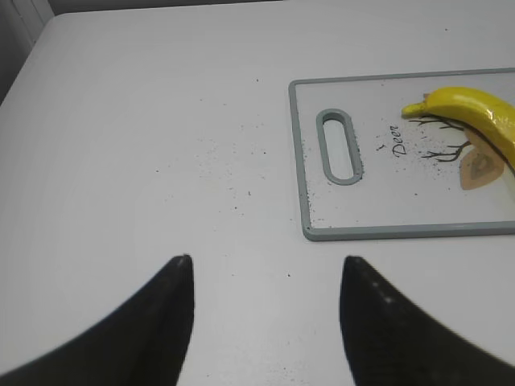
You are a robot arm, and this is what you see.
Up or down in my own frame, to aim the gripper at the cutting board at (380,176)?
Go down.
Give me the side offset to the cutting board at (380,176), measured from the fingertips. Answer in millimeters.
Approximately 119 millimeters right.
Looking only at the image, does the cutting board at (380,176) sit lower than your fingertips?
No.
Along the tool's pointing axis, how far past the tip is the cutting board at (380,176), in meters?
Close to 0.279 meters.
